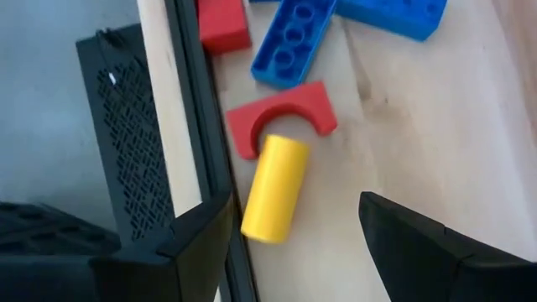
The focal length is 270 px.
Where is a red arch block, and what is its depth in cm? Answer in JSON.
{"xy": [279, 111], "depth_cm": 16.6}
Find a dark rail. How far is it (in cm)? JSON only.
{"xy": [201, 126], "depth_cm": 17.4}
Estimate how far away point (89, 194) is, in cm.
107.5
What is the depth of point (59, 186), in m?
1.086
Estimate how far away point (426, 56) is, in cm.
18.2
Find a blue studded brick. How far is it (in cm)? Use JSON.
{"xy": [294, 42], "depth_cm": 17.0}
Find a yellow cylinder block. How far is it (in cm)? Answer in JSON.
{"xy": [274, 188], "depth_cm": 15.6}
